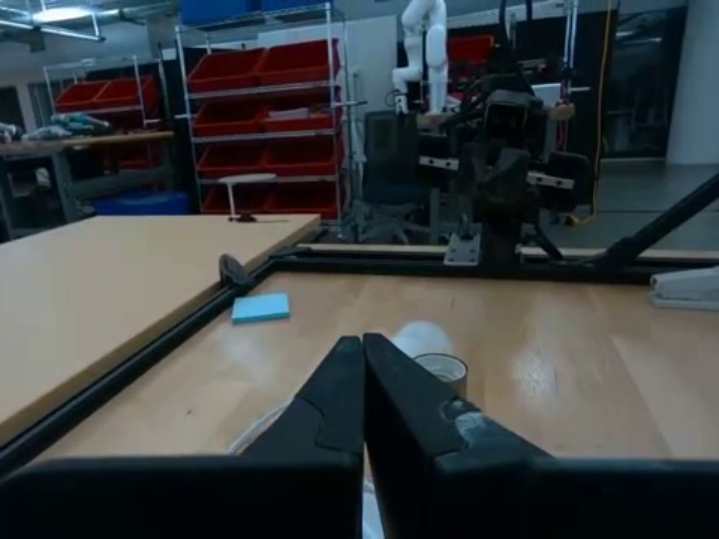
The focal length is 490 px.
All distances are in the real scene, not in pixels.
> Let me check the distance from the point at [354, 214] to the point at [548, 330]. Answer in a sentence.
It's about 10.0 feet.
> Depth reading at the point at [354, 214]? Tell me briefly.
Close to 11.7 feet.
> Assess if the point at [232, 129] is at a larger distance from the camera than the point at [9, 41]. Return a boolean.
False
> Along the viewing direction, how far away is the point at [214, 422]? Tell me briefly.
1.3 feet, roughly.
